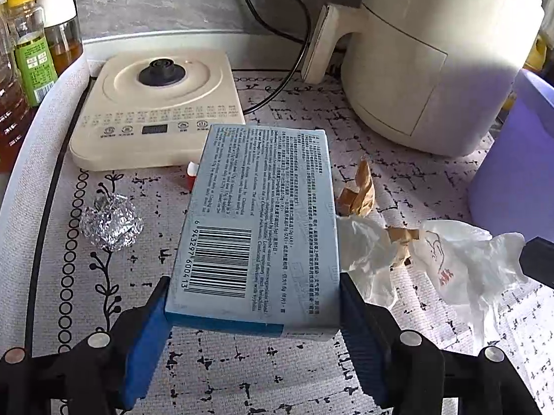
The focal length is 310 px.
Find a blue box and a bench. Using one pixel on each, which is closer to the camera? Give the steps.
Blue box: pixel (259, 227), depth ≈ 12.5 cm
Bench: pixel (254, 407), depth ≈ 16.0 cm
Depths: 12.5 < 16.0
Answer: blue box
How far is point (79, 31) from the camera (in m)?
0.306
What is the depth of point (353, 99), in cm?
35.4
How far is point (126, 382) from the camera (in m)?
0.063
